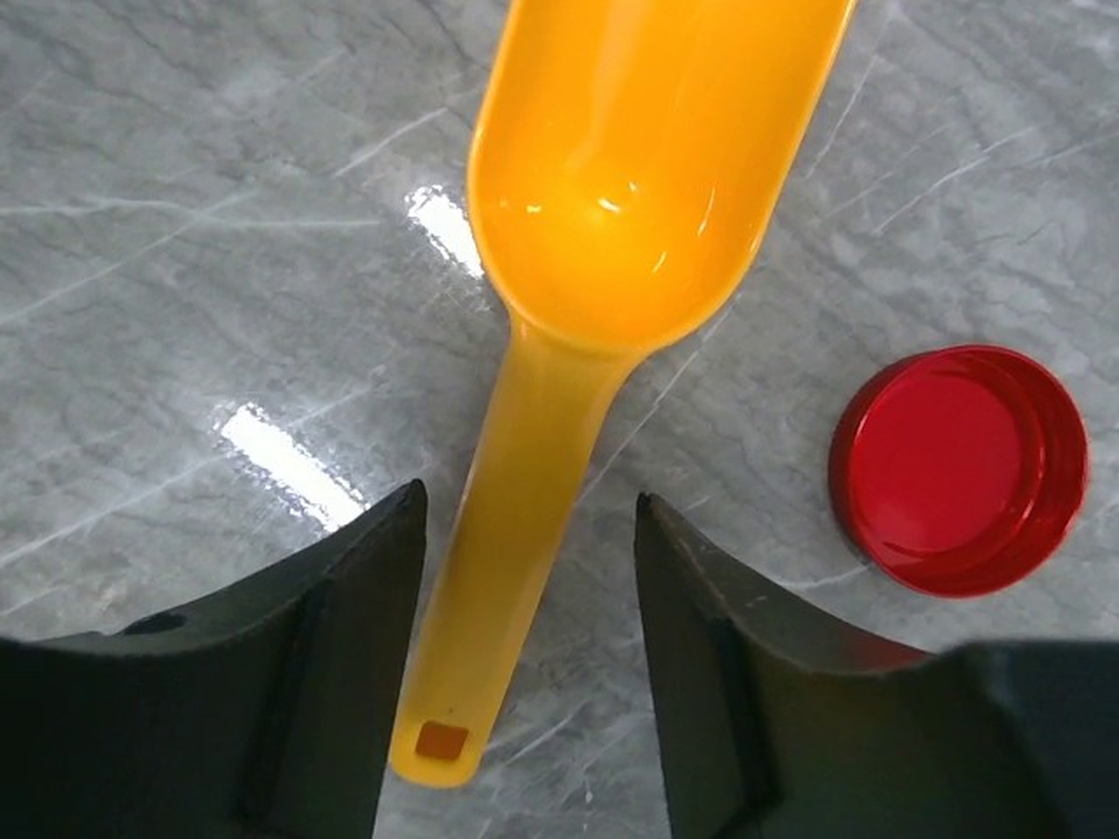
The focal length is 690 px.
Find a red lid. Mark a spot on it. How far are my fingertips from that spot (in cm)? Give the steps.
Where the fingertips would meet: pixel (529, 505), depth ≈ 14.9 cm
Red lid: pixel (957, 467), depth ≈ 18.3 cm
Ahead = object depth - fingertip depth = 18.3 - 14.9 = 3.4 cm
Right of the fingertips ≈ 11.4 cm
Down from the fingertips ≈ -0.6 cm
Total distance = sqrt(ahead^2 + right^2 + down^2) = sqrt(3.4^2 + 11.4^2 + (-0.6)^2) = 11.9 cm
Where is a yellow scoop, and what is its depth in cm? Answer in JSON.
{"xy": [642, 123], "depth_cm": 12.4}
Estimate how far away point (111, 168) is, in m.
0.159
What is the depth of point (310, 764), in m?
0.081
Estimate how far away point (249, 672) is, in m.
0.064
